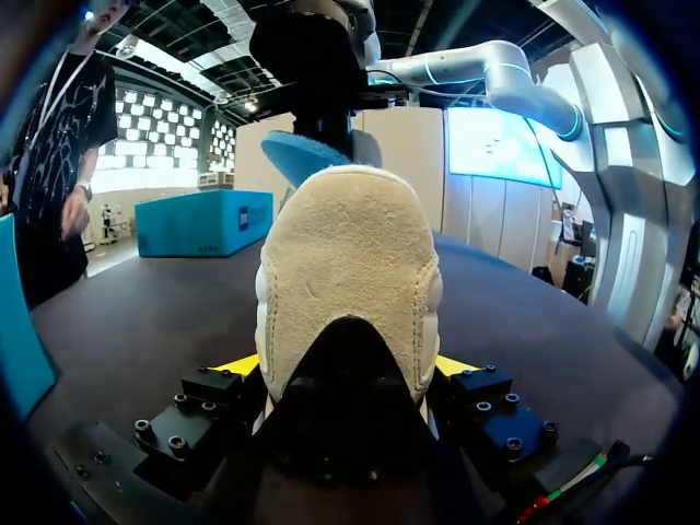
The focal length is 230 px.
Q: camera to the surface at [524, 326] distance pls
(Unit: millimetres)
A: 193 mm or so.
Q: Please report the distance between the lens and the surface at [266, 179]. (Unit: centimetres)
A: 238.1 cm from the camera.
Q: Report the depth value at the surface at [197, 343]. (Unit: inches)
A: That's 6.3 in.
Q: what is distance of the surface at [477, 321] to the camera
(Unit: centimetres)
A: It's roughly 21.3 cm from the lens.
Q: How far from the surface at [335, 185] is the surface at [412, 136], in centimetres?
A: About 234.0 cm.
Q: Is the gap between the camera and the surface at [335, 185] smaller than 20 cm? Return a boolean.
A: true
